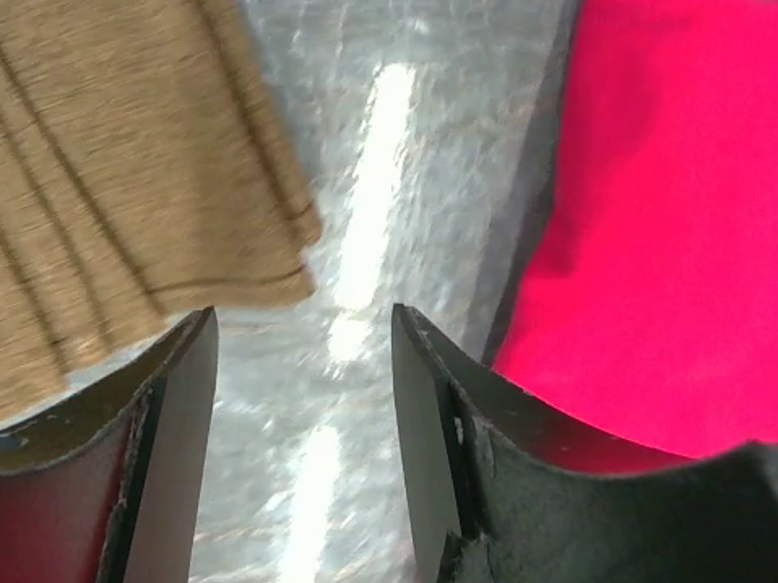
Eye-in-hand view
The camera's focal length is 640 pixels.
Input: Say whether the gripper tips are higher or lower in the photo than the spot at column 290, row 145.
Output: lower
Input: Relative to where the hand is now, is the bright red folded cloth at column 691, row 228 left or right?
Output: right
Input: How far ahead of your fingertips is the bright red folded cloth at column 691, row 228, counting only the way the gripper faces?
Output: 3.7 centimeters
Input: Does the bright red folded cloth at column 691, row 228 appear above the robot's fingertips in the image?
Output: yes
